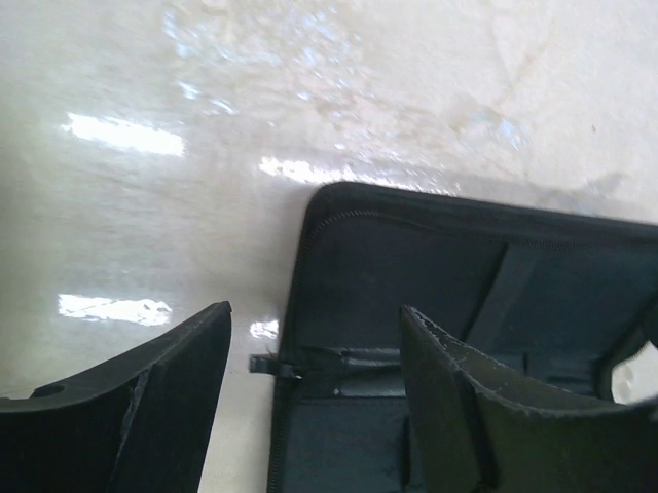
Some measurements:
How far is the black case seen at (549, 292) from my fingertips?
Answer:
14.8 centimetres.
